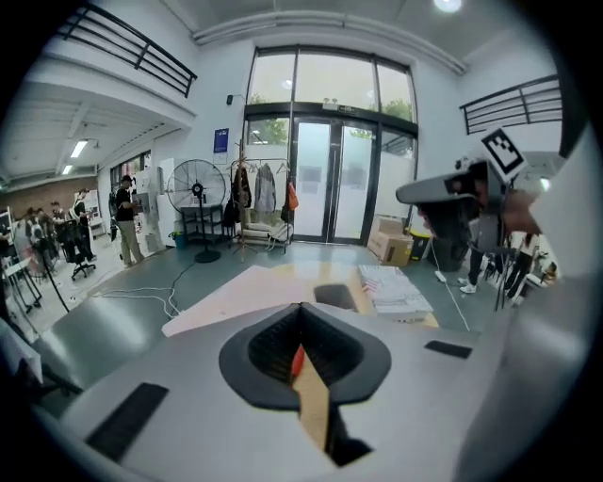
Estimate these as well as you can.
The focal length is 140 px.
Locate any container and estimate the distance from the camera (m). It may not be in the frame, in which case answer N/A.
(335, 296), 0.3m
